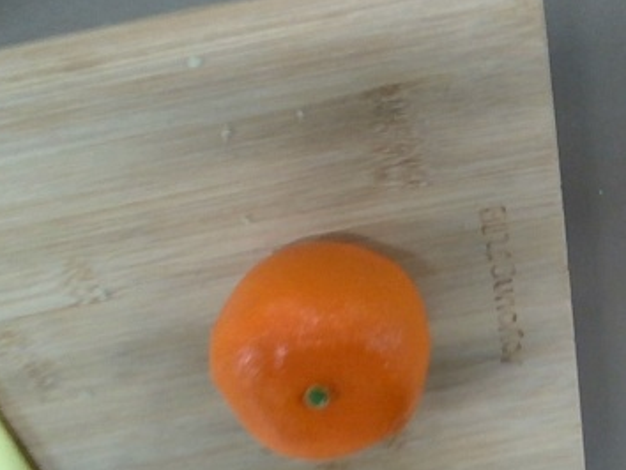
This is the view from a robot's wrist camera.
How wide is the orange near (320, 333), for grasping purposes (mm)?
around 71 mm
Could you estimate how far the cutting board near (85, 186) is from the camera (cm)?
around 23.6 cm
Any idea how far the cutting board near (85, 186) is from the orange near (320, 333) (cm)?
around 10.2 cm
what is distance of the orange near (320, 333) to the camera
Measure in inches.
around 8.1 in
